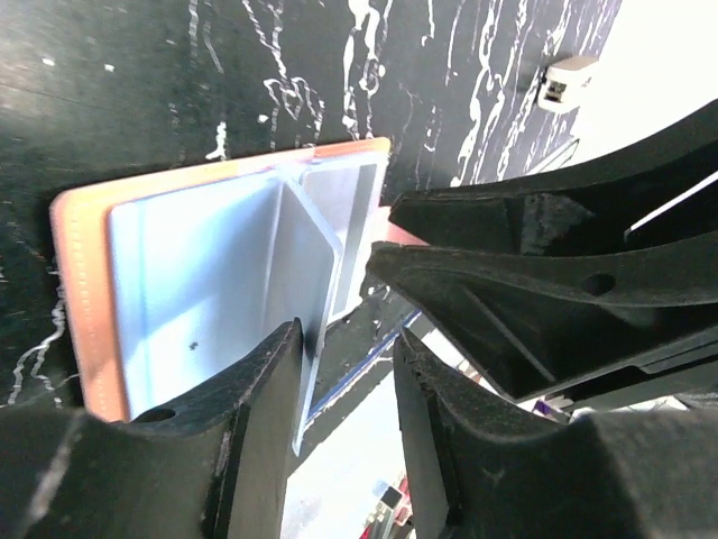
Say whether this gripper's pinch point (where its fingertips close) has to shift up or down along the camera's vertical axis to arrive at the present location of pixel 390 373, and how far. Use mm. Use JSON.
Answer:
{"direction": "down", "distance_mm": 77}

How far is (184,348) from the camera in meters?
0.159

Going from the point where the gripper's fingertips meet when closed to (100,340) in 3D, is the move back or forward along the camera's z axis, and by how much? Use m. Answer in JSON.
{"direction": "back", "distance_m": 0.021}

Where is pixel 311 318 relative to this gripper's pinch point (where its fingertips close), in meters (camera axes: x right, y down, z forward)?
(-0.012, -0.003, 0.000)

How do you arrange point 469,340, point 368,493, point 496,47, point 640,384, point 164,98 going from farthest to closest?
point 368,493, point 496,47, point 469,340, point 640,384, point 164,98

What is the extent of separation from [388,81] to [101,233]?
14.4 cm

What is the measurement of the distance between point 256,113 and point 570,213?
0.119 m

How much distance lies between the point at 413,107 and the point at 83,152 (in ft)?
0.555

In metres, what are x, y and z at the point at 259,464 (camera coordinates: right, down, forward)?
(-0.017, 0.037, 0.084)

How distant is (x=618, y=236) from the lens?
16.4cm

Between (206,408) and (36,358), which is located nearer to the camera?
(206,408)

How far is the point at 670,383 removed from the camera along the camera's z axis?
137 mm

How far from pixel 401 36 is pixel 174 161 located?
12.3cm

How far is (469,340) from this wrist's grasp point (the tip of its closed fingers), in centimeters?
5.6

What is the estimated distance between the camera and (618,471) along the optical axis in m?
0.031

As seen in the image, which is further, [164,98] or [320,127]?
[320,127]

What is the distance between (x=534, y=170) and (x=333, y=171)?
426mm

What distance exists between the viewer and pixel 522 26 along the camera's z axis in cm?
30.4

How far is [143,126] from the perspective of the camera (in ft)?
0.390

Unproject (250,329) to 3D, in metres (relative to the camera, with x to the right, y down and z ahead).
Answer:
(-0.043, 0.024, 0.188)

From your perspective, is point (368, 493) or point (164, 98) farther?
point (368, 493)

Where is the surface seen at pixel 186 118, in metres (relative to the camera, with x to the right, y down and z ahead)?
(-0.048, -0.045, 0.129)

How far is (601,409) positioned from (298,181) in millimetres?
141

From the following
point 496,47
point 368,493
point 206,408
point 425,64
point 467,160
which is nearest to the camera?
point 206,408

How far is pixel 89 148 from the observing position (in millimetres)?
110

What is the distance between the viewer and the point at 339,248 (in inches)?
5.31

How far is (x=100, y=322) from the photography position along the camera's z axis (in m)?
0.126
